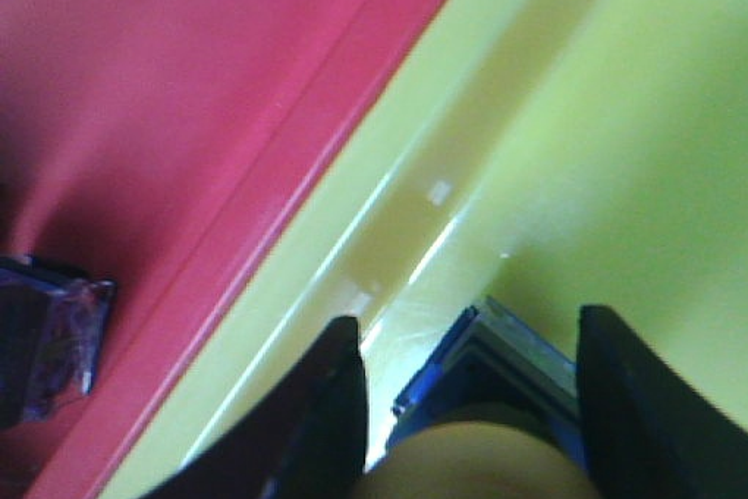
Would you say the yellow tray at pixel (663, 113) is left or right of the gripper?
Right
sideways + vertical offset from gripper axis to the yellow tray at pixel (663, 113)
45 mm right / 22 mm up
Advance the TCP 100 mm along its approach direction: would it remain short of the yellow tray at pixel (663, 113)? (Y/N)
N
